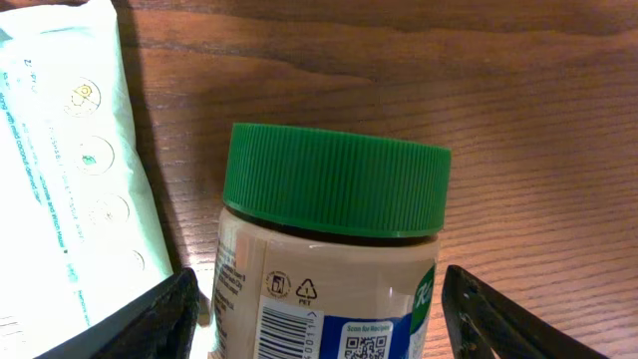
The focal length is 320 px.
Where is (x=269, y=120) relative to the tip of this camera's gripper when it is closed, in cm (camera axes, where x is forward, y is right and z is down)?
(3.6, -1.9, -5.8)

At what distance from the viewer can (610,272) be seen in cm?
16.4

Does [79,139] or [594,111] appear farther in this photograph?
[594,111]

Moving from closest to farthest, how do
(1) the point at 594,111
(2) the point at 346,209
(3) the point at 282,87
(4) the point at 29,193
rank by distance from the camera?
(2) the point at 346,209 → (4) the point at 29,193 → (3) the point at 282,87 → (1) the point at 594,111

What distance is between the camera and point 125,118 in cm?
10.7

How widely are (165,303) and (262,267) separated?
26 millimetres

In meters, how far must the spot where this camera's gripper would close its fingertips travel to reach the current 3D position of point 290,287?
0.027

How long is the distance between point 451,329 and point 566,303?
0.115m

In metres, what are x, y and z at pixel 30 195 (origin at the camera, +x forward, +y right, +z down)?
(0.100, -0.089, 0.006)

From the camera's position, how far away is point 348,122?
0.136m

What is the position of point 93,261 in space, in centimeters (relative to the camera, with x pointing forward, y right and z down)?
(10.6, -7.4, 2.8)

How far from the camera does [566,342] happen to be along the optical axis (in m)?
0.056

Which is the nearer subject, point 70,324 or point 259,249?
point 259,249

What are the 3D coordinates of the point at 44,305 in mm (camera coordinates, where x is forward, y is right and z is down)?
(106, -90, 42)

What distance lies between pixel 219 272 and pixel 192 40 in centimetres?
9.0

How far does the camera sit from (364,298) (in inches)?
2.81

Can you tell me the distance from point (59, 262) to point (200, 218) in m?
0.047

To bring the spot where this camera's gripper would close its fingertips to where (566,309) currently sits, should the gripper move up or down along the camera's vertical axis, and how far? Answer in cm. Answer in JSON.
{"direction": "down", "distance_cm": 3.2}

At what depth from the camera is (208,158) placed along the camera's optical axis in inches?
5.06

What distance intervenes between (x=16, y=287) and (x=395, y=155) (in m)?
0.126

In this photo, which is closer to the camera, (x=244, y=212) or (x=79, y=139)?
(x=244, y=212)

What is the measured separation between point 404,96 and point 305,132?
0.083 m

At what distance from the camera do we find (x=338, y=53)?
0.132m

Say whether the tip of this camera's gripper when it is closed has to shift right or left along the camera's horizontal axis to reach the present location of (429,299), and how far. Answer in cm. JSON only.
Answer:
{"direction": "right", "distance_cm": 3.0}

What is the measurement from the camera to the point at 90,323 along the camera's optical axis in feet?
0.359

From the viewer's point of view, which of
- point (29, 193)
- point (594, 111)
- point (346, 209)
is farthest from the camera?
point (594, 111)

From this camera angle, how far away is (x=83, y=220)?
10.4 cm
